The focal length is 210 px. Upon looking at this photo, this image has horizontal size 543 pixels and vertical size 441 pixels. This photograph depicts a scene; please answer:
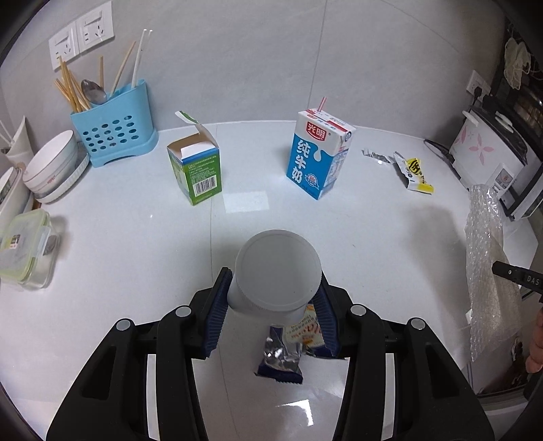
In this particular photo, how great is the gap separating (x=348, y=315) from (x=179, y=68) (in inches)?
16.91

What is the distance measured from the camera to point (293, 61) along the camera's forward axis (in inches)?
12.10

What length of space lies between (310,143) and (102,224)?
12.51 inches

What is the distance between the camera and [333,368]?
0.544 feet

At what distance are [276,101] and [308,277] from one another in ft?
1.33

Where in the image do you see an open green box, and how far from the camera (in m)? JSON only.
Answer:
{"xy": [197, 170], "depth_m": 0.230}

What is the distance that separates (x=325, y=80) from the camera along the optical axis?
13.66 inches

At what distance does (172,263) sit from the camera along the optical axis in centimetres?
22.0

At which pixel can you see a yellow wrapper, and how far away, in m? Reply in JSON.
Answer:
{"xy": [412, 173], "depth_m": 0.329}

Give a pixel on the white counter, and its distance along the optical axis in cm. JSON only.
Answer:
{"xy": [119, 271], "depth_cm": 20.4}

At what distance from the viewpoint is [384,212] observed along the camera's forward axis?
29.1 cm

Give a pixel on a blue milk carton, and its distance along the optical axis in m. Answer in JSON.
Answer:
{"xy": [317, 156], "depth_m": 0.248}

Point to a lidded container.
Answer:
[25, 248]

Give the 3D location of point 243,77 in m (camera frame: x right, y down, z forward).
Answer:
(-0.049, -0.277, 0.325)

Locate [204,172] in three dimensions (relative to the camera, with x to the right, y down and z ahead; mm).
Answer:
(-78, -61, 240)

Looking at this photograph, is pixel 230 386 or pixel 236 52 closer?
pixel 230 386

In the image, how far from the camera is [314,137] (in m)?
0.23

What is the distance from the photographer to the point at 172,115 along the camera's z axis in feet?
1.18

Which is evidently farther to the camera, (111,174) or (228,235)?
(111,174)

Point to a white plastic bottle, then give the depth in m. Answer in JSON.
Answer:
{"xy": [277, 271], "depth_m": 0.084}

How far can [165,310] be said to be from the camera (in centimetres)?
18.8

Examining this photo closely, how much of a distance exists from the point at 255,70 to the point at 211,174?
241 millimetres

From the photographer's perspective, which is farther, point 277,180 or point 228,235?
point 277,180
